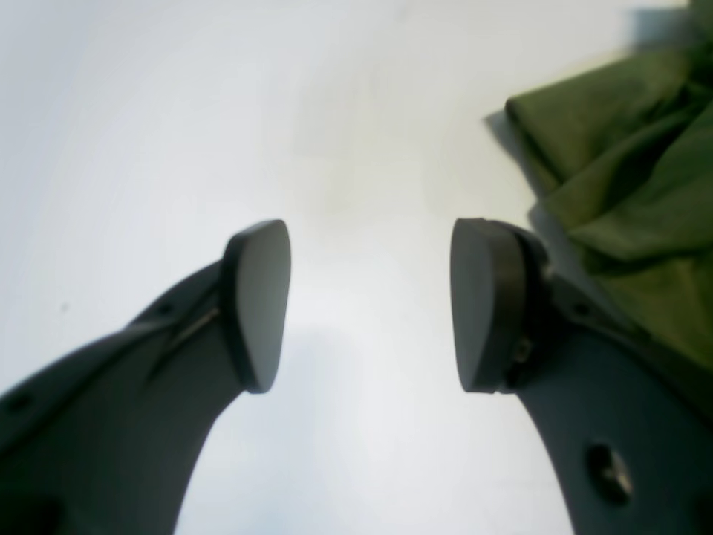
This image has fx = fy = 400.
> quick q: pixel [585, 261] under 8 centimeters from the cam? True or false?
false
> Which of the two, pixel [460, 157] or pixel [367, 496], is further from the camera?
pixel [460, 157]
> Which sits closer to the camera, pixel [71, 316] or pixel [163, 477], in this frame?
pixel [163, 477]
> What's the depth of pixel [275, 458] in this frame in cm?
approximately 15.8 centimeters
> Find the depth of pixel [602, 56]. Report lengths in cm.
approximately 21.0 centimeters
